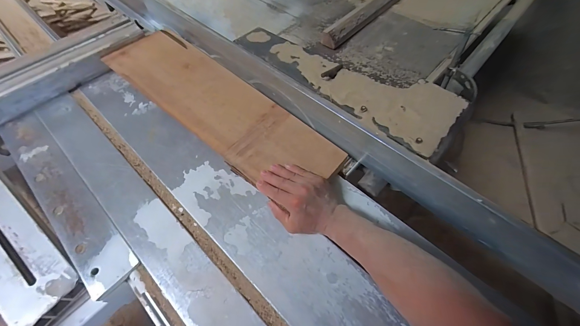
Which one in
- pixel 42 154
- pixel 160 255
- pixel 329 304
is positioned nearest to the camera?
pixel 329 304

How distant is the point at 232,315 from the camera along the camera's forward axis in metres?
0.369

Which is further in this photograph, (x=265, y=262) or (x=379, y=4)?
(x=379, y=4)

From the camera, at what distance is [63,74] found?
0.603 metres

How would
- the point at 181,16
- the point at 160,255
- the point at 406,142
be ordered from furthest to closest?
the point at 181,16
the point at 406,142
the point at 160,255

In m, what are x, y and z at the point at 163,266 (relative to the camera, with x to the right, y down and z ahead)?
(-0.209, 0.171, 0.409)

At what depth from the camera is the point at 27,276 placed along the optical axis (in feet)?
1.316

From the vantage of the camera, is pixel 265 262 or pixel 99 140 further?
pixel 99 140

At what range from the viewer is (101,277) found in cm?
39.9

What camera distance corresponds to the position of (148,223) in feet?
1.468

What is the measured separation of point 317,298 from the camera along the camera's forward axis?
38.4 centimetres

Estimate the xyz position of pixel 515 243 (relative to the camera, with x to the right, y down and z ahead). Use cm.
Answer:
(35.0, 12.5, 38.4)

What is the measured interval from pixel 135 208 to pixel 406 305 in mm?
462

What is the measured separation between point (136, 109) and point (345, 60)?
550mm

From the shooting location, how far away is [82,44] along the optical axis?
0.633 meters

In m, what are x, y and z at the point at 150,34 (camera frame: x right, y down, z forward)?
(-0.389, -0.358, 0.692)

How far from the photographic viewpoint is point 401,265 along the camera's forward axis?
0.298 metres

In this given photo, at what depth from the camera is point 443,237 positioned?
3.735ft

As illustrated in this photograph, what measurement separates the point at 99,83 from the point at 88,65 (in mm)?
47

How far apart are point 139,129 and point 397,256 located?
0.578 metres

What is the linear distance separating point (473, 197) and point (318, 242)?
0.246m

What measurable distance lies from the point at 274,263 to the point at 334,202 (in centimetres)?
14.3

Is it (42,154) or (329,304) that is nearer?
(329,304)
